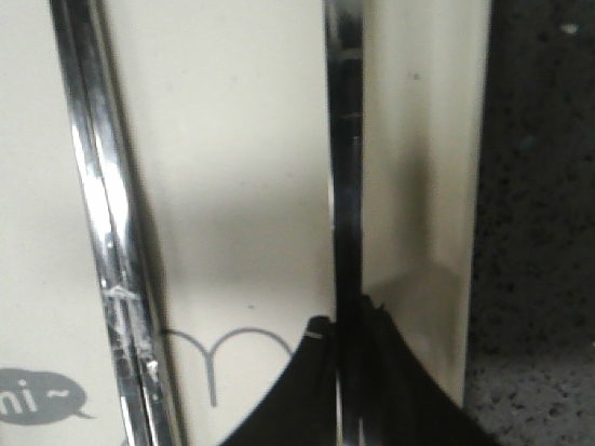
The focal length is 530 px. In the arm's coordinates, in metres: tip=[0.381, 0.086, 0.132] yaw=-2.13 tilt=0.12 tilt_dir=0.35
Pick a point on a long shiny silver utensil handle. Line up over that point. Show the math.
Long shiny silver utensil handle: pixel (147, 406)
Going straight down, the gripper lands at: (361, 320)
Error right in the image ≈ -0.056 m
Error up in the image ≈ -0.023 m
Image right, in the arm's axes = (cos(yaw), sin(yaw)) = (cos(-2.13), sin(-2.13)) = (-0.531, -0.848)
Image up, in the arm's axes = (-sin(yaw), cos(yaw)) = (0.848, -0.531)
Move = error right × image right + error up × image up = -0.056 × (-0.531, -0.848) + (-0.023) × (0.848, -0.531) = (0.010, 0.060) m
Goal = tip + move = (0.381, 0.086) + (0.010, 0.060) = (0.391, 0.146) m
Length of the move = √(0.010² + 0.060²) = 0.061 m
Already lined up (within 0.02 m)? 0.061 ≥ 0.02, so no
